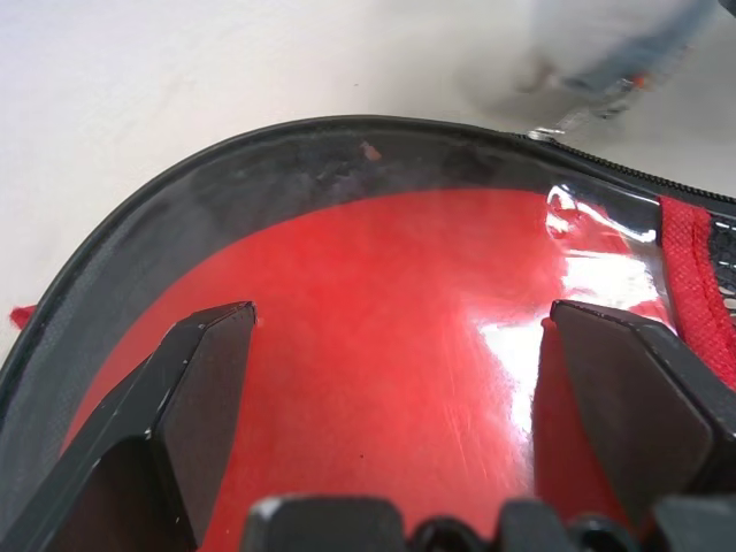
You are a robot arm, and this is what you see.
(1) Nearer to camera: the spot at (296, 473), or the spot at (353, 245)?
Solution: The nearer one is the spot at (296, 473).
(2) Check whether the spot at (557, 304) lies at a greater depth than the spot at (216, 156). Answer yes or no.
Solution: No
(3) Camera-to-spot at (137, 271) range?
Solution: It's 12 cm away.
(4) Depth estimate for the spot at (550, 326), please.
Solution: Roughly 11 cm from the viewpoint.
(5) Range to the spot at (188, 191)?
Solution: Its depth is about 13 cm.
